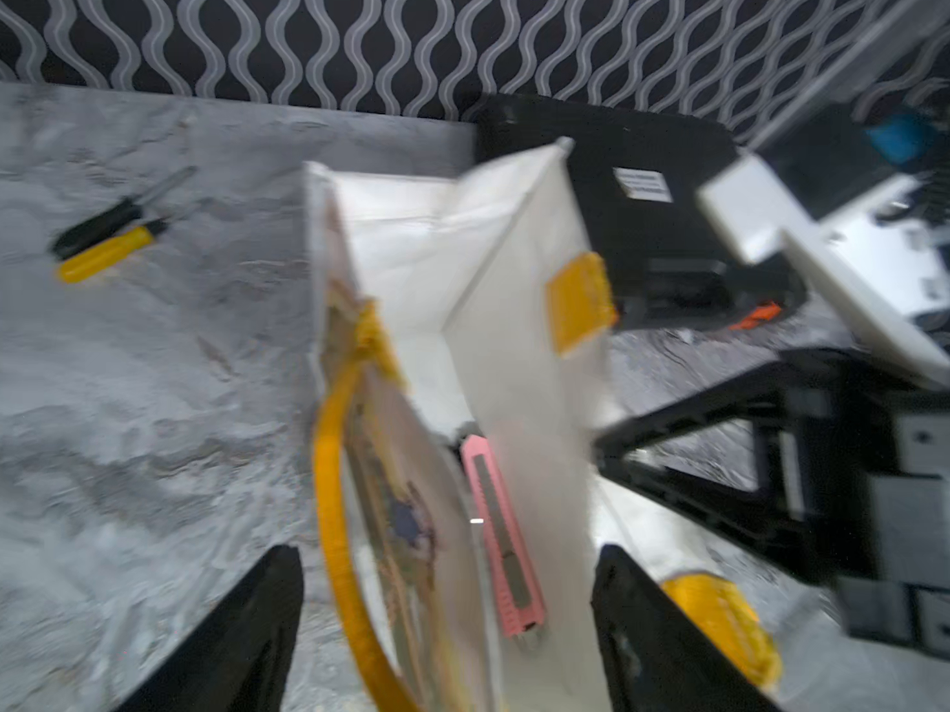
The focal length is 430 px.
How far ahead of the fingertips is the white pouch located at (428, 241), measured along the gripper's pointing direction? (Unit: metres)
0.193 metres.
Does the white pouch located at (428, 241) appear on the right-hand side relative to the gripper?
No.
